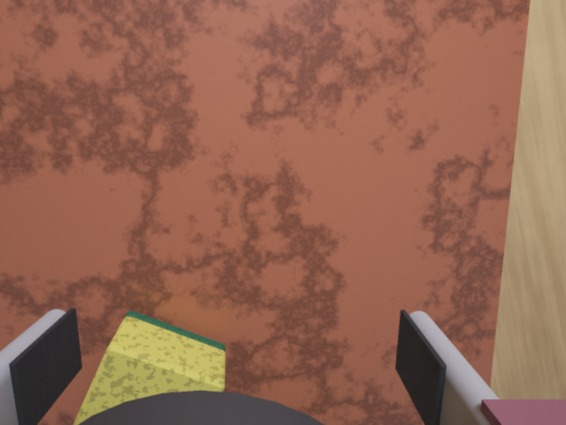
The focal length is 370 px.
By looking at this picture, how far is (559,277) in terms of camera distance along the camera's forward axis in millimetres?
253

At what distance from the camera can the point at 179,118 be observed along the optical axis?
19.8 cm

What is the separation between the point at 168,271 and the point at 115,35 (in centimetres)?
12.7

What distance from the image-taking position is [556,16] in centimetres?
21.3

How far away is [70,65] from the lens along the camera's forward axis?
18.5 cm

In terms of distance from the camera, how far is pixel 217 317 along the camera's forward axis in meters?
0.226

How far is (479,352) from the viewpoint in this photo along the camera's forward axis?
0.257 metres

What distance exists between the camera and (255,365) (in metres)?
0.237

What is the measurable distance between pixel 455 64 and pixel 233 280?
17.6 centimetres

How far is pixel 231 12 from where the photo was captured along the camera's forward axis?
0.190m

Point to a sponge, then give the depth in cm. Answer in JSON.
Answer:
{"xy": [153, 364], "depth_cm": 18.5}

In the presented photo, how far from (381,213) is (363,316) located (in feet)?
0.221

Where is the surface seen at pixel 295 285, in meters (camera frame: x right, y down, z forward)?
(0.008, 0.045, 0.228)

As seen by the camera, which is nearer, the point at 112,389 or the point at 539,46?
the point at 112,389

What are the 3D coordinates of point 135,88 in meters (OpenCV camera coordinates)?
(-0.076, -0.064, 0.191)

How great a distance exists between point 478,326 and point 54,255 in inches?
10.48
